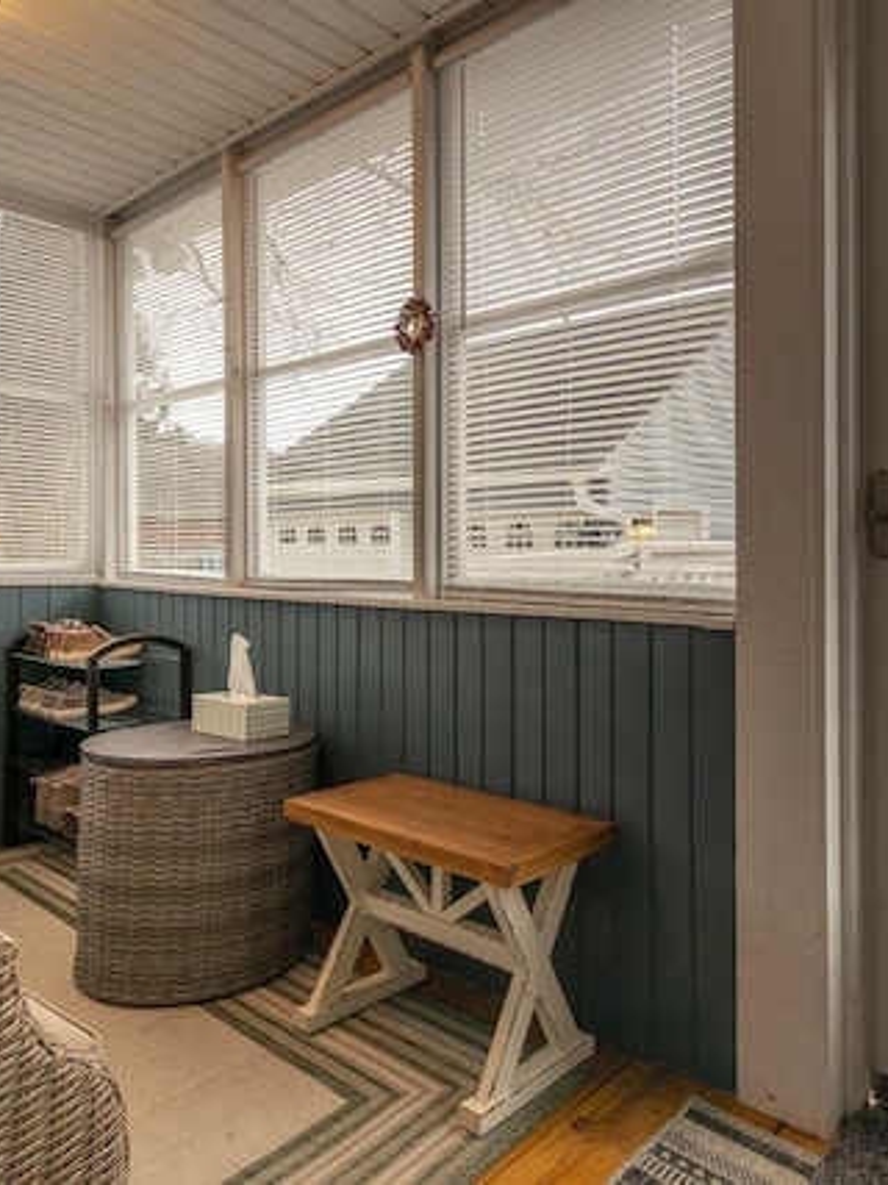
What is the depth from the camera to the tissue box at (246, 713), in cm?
245.0
